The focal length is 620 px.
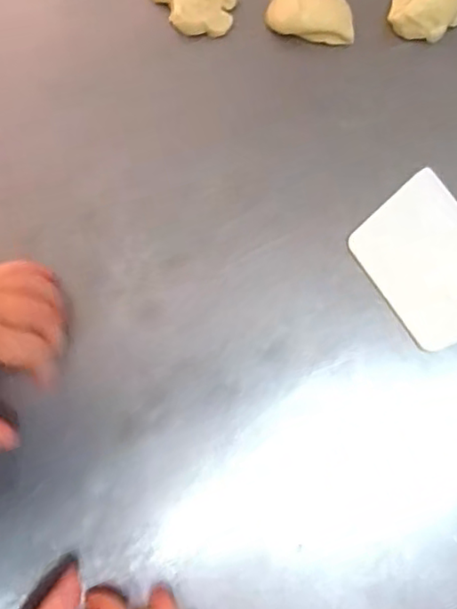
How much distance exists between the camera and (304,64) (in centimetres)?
52.6

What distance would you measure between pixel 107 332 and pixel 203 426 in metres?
0.10

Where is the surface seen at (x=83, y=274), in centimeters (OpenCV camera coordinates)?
(-11.9, -2.6, 50.6)

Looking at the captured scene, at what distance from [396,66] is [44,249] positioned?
0.34 metres

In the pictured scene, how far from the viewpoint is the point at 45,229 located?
52.1 cm

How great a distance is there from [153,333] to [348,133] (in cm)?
23.5

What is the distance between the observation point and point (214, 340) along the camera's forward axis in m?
0.49

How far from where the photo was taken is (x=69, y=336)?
49.7 centimetres

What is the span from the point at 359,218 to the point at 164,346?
188 mm

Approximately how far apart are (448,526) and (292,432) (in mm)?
130

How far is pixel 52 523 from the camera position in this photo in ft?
1.62

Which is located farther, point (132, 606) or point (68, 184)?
point (68, 184)

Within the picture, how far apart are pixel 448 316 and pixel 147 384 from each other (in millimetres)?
242

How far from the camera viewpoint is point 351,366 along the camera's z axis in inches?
19.36

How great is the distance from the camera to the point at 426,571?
0.48 meters

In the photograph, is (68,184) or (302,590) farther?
(68,184)

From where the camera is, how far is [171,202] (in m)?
0.52

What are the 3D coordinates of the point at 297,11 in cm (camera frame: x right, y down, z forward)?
(5.8, -24.7, 49.0)

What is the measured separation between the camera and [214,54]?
52.7 cm

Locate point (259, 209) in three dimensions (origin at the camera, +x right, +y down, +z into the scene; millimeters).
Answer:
(26, -80, 510)
